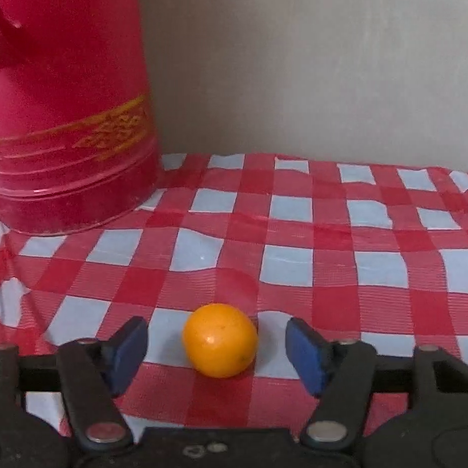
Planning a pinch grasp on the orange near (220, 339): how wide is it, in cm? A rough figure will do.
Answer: 3 cm.
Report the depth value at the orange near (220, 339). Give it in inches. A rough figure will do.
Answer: 6 in.
